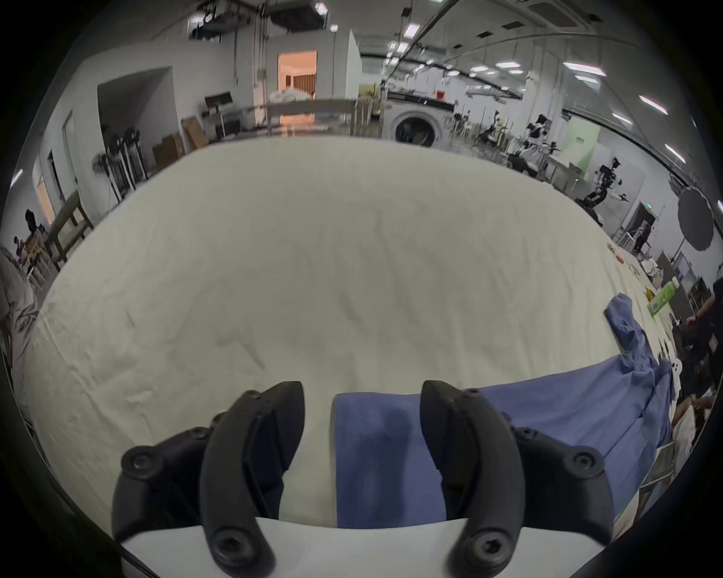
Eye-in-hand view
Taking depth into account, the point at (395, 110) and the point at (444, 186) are 151.4 cm apart.
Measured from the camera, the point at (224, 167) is 41.9 cm away.
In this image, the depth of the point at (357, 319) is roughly 17.9 cm.
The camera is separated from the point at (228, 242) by 22.8 cm.
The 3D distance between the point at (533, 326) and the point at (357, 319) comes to 19.5 cm.
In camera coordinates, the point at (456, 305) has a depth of 19.6 cm.
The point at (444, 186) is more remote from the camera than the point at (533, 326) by 21.0 cm.
